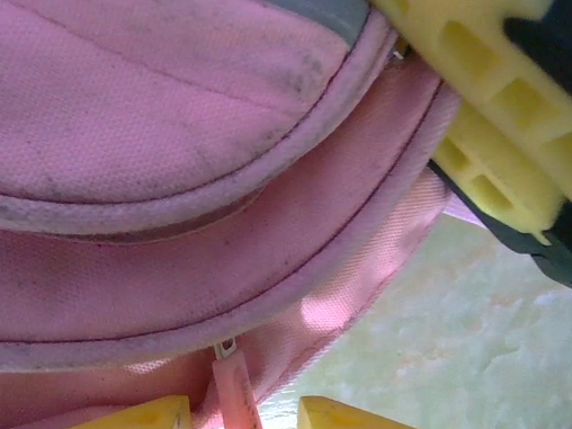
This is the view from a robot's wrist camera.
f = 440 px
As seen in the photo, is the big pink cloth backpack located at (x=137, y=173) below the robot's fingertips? No
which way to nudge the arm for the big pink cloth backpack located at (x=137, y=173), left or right Left
